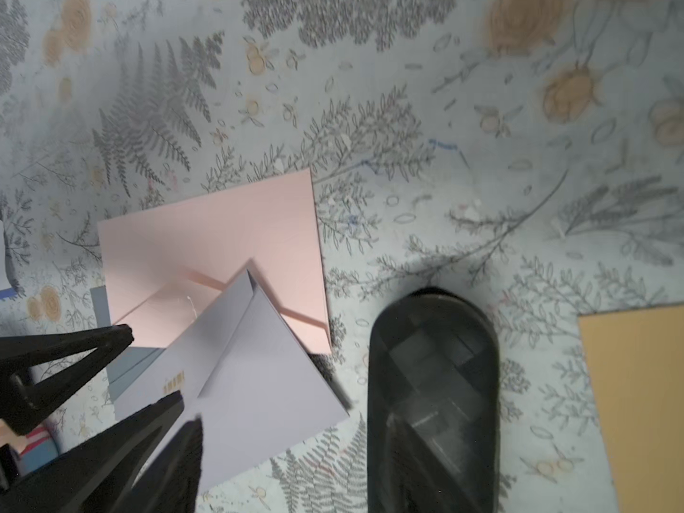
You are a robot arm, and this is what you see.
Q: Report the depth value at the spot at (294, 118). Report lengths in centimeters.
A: 19.6 cm
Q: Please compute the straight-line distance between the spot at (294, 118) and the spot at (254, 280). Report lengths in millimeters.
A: 102 mm
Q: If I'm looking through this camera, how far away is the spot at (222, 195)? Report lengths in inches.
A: 8.6 in
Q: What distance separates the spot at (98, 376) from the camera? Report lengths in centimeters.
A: 29.8 cm
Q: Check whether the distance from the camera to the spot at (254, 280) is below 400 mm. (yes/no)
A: yes
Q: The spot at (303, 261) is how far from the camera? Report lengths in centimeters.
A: 20.4 cm
